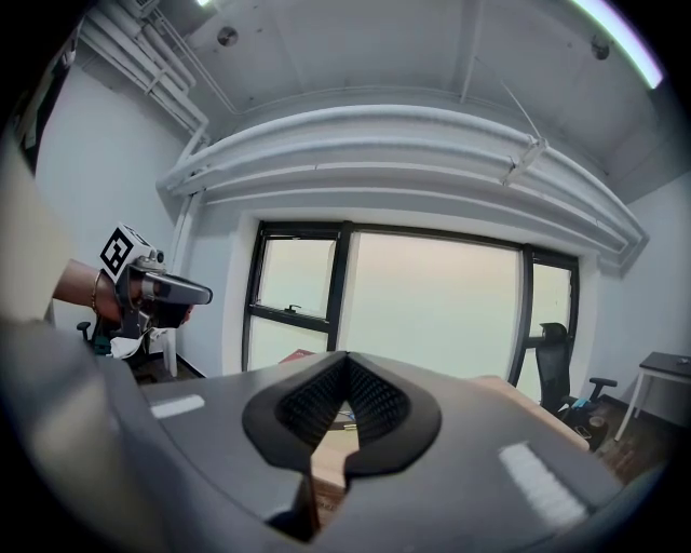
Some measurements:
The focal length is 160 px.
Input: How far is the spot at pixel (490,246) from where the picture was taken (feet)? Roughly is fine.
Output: 4 ft
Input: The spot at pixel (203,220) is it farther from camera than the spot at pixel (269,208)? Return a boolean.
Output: true
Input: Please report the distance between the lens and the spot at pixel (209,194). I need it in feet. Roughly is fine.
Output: 5 ft
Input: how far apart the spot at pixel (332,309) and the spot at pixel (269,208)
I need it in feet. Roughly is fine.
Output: 3 ft
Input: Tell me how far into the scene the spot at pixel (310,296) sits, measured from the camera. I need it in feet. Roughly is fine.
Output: 5 ft
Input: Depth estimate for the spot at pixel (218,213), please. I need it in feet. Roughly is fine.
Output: 4 ft
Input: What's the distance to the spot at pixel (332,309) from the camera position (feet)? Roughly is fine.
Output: 4 ft
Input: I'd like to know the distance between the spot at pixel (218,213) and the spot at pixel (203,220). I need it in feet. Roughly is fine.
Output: 1 ft
